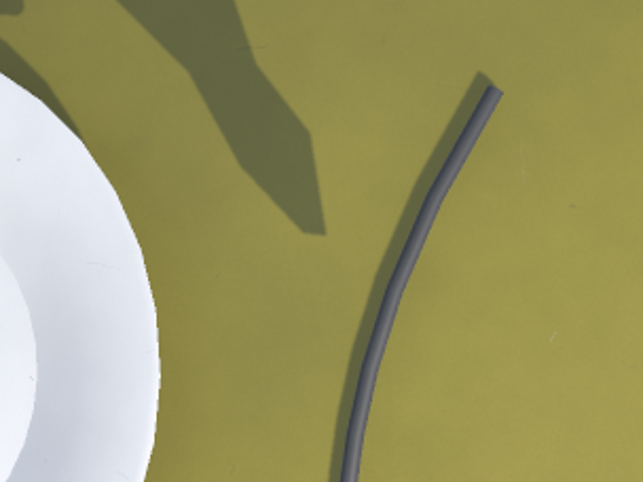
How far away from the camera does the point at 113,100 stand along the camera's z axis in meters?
0.281

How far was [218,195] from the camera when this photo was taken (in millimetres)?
270

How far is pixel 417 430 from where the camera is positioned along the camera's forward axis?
0.250m

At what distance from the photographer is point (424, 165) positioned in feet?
0.853

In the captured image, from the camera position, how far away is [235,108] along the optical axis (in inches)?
10.75

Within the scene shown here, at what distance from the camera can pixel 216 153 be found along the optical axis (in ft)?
0.893
